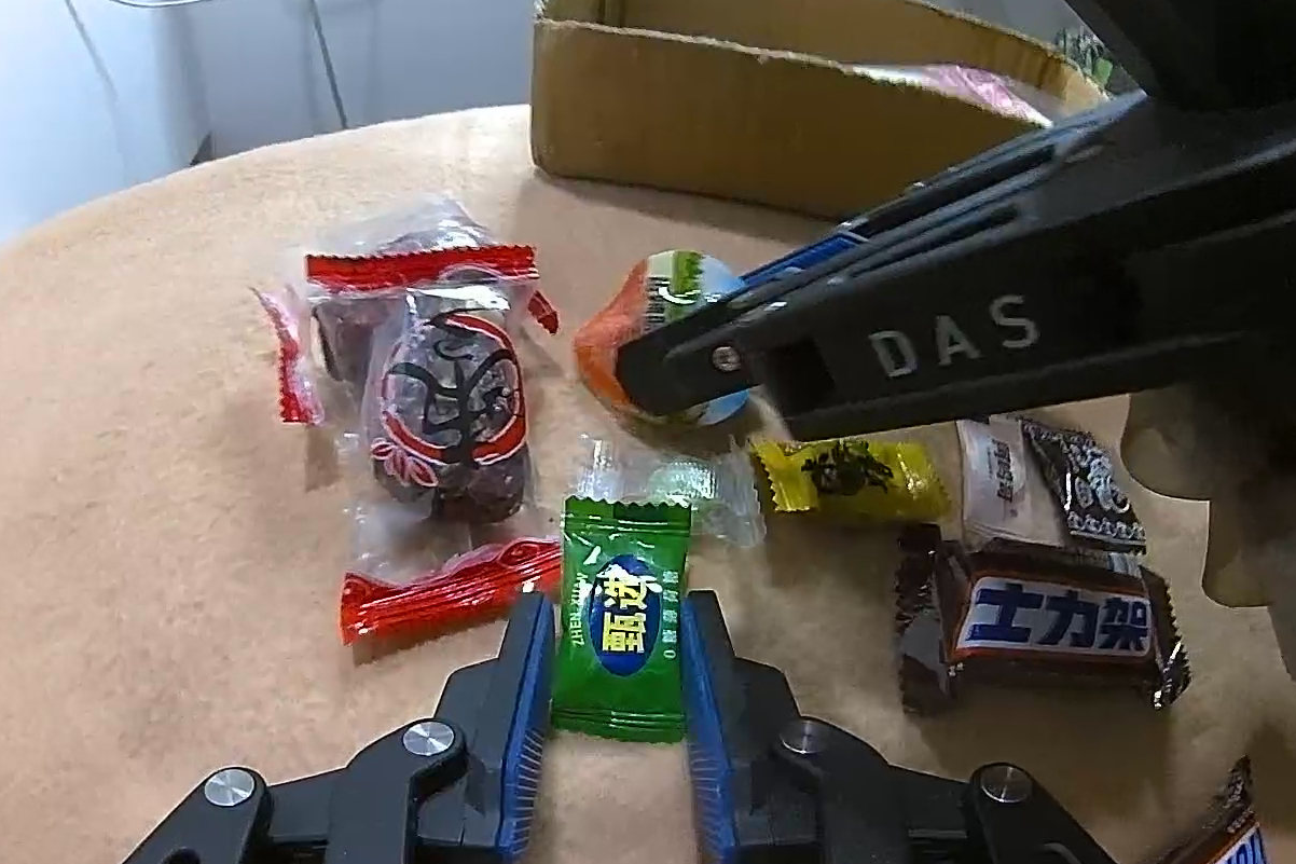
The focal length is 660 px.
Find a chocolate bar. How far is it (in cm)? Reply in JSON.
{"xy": [1003, 612], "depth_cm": 11.1}
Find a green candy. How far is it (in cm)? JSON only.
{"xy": [625, 553], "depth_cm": 12.2}
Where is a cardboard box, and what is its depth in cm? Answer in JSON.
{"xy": [709, 77], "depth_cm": 18.4}
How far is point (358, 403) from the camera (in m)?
0.14
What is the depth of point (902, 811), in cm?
6.2
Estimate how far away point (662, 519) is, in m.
0.12
